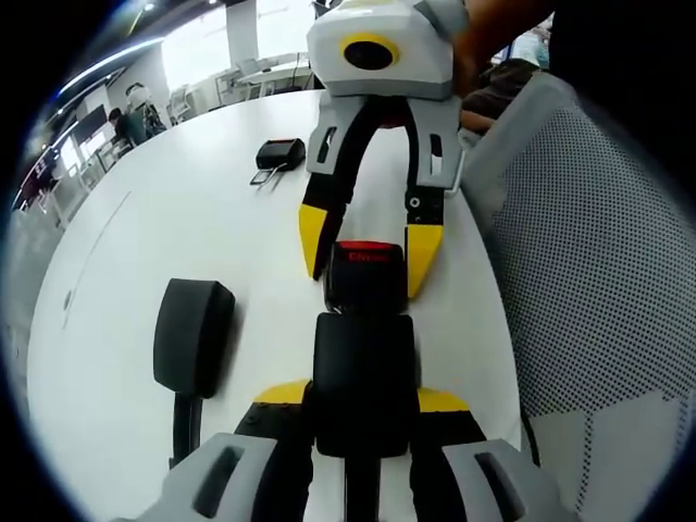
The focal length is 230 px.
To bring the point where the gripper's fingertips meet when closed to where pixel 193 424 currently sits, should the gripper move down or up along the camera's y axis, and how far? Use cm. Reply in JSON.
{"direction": "down", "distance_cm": 3.6}

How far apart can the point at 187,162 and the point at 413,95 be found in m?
0.37

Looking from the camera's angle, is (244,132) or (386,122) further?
(244,132)

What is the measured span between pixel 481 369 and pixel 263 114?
0.55m

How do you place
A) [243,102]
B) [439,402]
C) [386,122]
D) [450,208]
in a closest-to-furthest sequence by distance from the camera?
[439,402] < [386,122] < [450,208] < [243,102]

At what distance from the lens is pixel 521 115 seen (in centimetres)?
14.7

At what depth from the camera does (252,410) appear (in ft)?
0.25

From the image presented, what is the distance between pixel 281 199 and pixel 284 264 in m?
0.08

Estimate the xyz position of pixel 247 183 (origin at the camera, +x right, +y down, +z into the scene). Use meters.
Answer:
(-0.125, -0.106, 0.222)

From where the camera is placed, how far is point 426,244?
0.13 metres

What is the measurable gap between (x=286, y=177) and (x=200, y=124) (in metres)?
0.48

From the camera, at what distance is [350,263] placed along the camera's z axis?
134mm

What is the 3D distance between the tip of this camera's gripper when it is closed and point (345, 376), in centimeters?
2.8

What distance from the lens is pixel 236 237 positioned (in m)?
0.18

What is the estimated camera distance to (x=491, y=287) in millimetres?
161

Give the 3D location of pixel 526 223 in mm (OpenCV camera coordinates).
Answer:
(153, -49, 165)

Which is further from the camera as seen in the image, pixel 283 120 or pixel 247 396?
pixel 283 120

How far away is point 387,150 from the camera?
0.855 feet

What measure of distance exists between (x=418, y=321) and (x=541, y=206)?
152 mm

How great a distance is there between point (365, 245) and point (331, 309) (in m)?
0.04

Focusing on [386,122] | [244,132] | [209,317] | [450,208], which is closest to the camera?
[209,317]

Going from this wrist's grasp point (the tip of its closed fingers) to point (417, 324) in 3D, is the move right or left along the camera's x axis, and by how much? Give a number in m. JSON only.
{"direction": "right", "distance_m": 0.034}

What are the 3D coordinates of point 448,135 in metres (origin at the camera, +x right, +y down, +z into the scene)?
(0.053, -0.083, 0.109)

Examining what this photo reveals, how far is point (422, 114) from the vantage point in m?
0.11

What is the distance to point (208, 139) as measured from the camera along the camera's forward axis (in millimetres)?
318

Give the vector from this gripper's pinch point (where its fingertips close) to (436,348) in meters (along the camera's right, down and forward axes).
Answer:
(0.046, -0.013, 0.020)

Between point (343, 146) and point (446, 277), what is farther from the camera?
point (446, 277)
